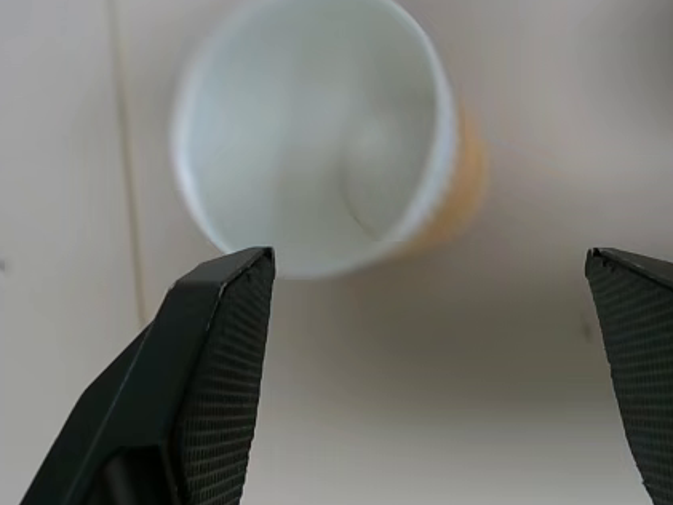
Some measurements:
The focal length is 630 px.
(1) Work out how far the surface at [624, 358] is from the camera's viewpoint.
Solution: 9.2 centimetres
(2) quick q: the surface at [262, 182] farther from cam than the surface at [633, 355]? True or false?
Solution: true
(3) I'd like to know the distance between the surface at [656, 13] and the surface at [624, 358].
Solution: 15.0 centimetres
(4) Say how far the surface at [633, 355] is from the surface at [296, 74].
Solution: 13.5 centimetres
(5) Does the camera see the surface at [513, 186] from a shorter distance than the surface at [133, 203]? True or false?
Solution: true
